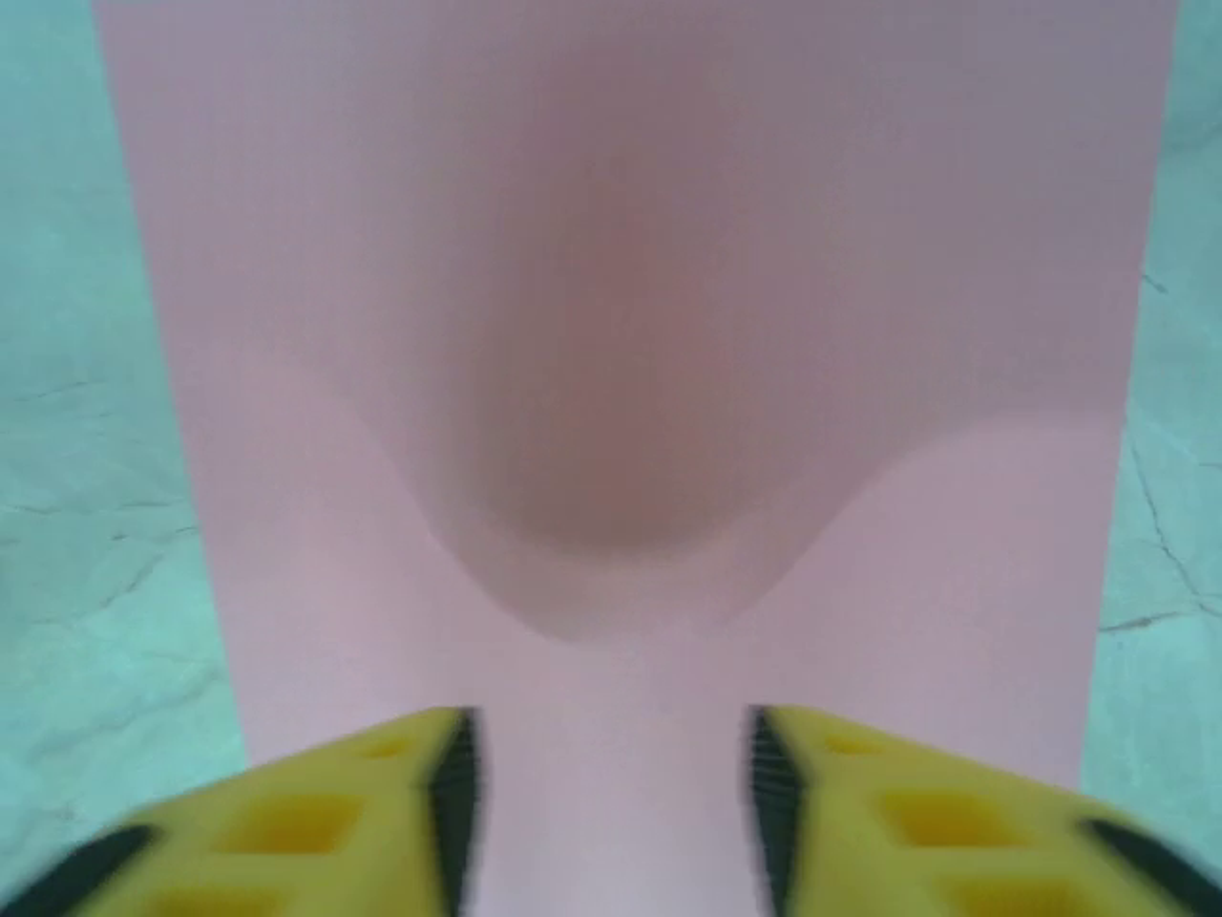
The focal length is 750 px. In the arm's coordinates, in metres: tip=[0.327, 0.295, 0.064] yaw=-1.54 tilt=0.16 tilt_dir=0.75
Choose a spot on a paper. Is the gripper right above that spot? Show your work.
Paper: at (631, 251)
Spot straight below the gripper: (641, 556)
Offset right in the picture ≈ -0.001 m
Offset up in the picture ≈ 0.056 m
Picture right, in the arm's axes = (cos(yaw), sin(yaw)) = (cos(-1.54), sin(-1.54)) = (0.031, -1.000)
Picture up, in the arm's axes = (-sin(yaw), cos(yaw)) = (1.000, 0.031)
Move = offset right · picture right + offset up · picture up = -0.001 · (0.031, -1.000) + 0.056 · (1.000, 0.031) = (0.056, 0.003) m
New position = tip + move = (0.327, 0.295) + (0.056, 0.003) = (0.383, 0.298) m
Length of the move = √(0.056² + 0.003²) = 0.056 m
Lined up (within 0.02 m)? 0.056 ≥ 0.02, so no
